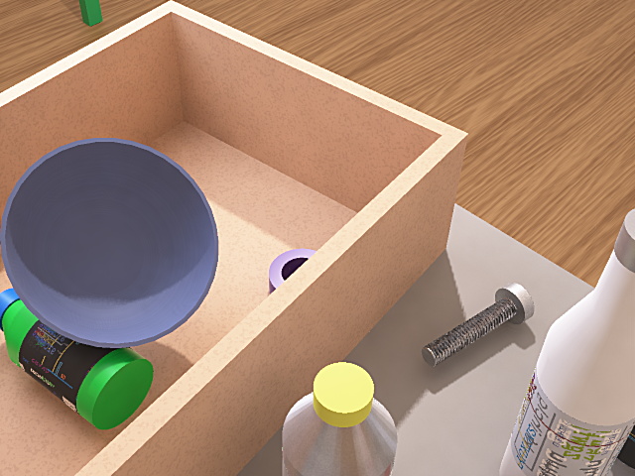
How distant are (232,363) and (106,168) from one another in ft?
0.641

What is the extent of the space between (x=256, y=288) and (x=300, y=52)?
1.744 m

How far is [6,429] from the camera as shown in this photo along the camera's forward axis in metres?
0.551

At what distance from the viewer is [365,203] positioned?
2.281ft

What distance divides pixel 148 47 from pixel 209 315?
24.6 cm

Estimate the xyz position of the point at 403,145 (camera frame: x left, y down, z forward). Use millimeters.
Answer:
(-65, -71, 628)

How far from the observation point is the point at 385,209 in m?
0.541

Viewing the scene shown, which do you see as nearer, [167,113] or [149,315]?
[149,315]

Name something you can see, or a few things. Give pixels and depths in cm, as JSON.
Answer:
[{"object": "bottle", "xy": [75, 367], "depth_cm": 52.7}]

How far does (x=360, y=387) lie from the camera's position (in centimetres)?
41.0

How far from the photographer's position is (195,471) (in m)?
0.481

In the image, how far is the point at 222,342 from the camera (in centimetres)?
46.0

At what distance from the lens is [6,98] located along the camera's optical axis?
616 mm

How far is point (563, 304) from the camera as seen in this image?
2.115 ft

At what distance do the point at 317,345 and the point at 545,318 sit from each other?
0.644 feet

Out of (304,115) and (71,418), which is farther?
(304,115)

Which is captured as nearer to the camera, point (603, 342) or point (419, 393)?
point (603, 342)

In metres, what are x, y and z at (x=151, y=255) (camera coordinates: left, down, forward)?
(0.119, 0.012, 0.593)
